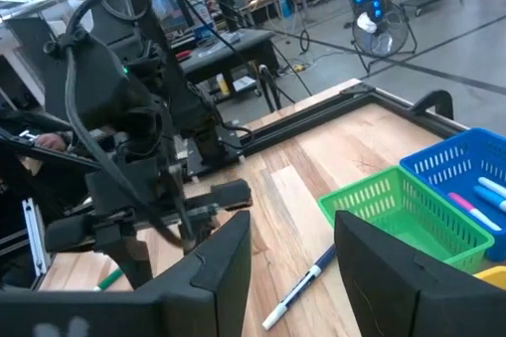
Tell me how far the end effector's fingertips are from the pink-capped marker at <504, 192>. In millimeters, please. 366 mm
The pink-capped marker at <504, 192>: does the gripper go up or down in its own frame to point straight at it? down
